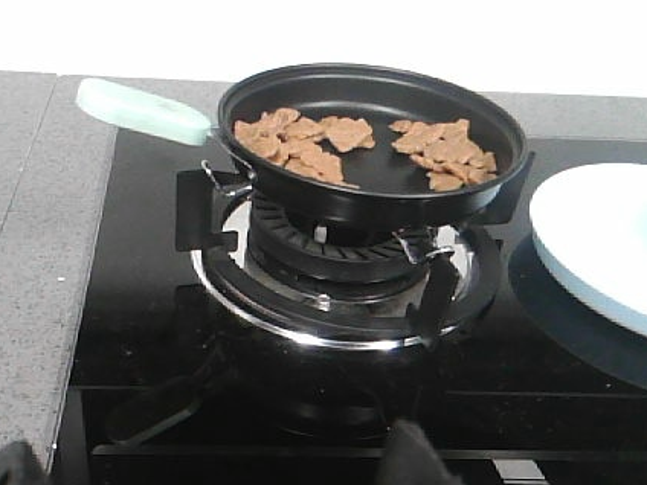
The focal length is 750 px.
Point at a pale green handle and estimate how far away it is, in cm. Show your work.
Position in the image: (121, 105)
Edges: (77, 93), (209, 131)
Apparent size = √((209 − 77)² + (131 − 93)²) = 137 px
Physical size ≈ 6.3 cm
Distance from the camera = focal length × physical size ÷ apparent size = 750 × 6.3 ÷ 137 = 34.5 cm
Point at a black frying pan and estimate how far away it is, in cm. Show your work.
Position in the image: (391, 199)
Edges: (88, 112), (521, 166)
Apparent size = √((521 − 88)² + (166 − 112)²) = 436 px
Physical size ≈ 21.3 cm
Distance from the camera = focal length × physical size ÷ apparent size = 750 × 21.3 ÷ 436 = 36.6 cm
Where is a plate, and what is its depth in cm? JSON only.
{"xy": [626, 229], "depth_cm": 48.4}
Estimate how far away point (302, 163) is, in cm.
40.4
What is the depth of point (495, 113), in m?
0.427
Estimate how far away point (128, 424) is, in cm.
34.8
